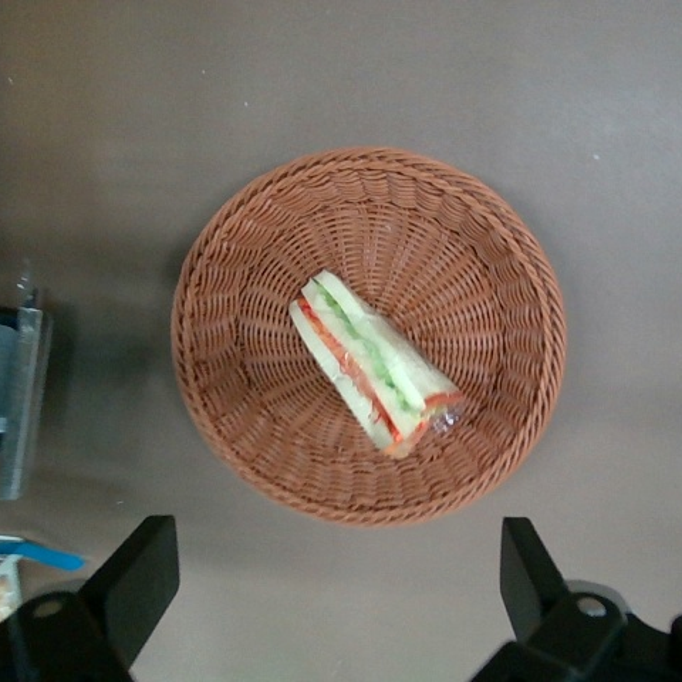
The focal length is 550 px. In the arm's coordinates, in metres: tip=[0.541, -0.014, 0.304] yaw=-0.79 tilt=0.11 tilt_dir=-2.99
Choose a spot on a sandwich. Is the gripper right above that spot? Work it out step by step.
Sandwich: pixel (372, 365)
Where the gripper would land: (386, 341)
Gap right in the picture ≈ -0.008 m
Gap up in the picture ≈ -0.013 m
Picture right, in the arm's axes = (cos(yaw), sin(yaw)) = (cos(-0.79), sin(-0.79)) = (0.704, -0.710)
Picture up, in the arm's axes = (-sin(yaw), cos(yaw)) = (0.710, 0.704)
Move = gap right · picture right + gap up · picture up = -0.008 · (0.704, -0.710) + (-0.013) · (0.710, 0.704) = (-0.015, -0.003) m
Goal = tip + move = (0.541, -0.014) + (-0.015, -0.003) = (0.526, -0.017) m
Length of the move = √((-0.015)² + (-0.003)²) = 0.015 m
Lined up (within 0.02 m)? 0.015 < 0.02, so yes
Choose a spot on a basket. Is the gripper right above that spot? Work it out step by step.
Basket: pixel (496, 257)
Where the gripper would land: (386, 341)
Gap right in the picture ≈ 0.079 m
Gap up in the picture ≈ 0.051 m
Picture right, in the arm's axes = (cos(yaw), sin(yaw)) = (cos(-0.79), sin(-0.79)) = (0.704, -0.710)
Picture up, in the arm's axes = (-sin(yaw), cos(yaw)) = (0.710, 0.704)
Move = gap right · picture right + gap up · picture up = 0.079 · (0.704, -0.710) + 0.051 · (0.710, 0.704) = (0.092, -0.020) m
Goal = tip + move = (0.541, -0.014) + (0.092, -0.020) = (0.633, -0.034) m
Length of the move = √(0.092² + (-0.020)²) = 0.094 m
Lined up (within 0.02 m)? 0.094 ≥ 0.02, so no
